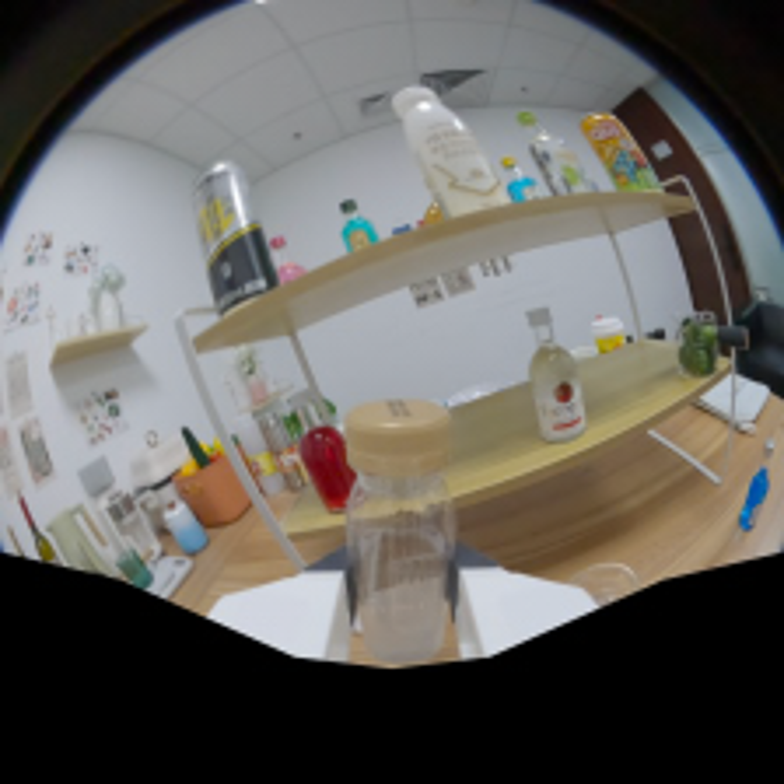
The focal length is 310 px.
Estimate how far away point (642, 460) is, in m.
0.324
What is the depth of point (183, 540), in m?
0.496
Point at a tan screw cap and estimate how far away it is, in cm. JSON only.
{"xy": [397, 432], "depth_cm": 8.3}
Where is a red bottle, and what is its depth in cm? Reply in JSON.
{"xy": [327, 463], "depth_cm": 21.9}
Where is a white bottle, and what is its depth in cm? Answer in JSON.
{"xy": [446, 155], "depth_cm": 16.2}
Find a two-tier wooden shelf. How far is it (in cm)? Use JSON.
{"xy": [526, 439], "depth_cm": 23.1}
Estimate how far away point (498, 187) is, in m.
0.165
